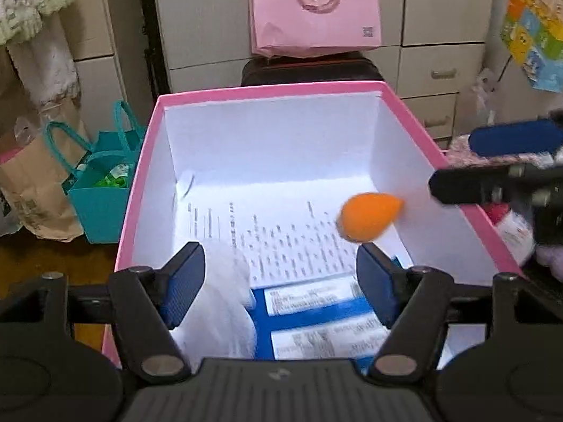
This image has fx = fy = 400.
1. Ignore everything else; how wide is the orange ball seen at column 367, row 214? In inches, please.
2.0 in
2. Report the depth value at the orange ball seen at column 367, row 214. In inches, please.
12.6 in
